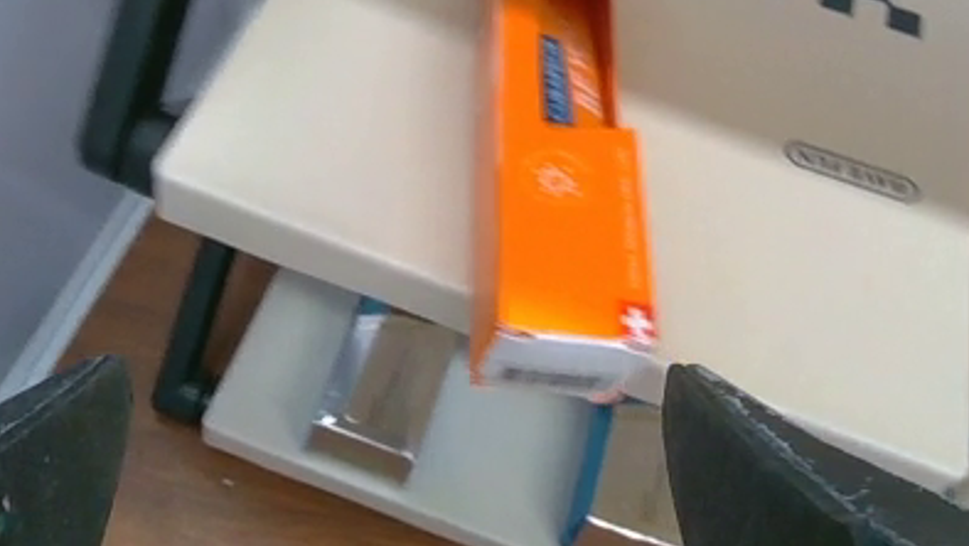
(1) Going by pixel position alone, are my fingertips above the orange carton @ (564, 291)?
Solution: no
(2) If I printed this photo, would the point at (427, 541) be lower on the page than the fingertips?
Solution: yes
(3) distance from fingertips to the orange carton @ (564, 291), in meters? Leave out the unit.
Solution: 0.078
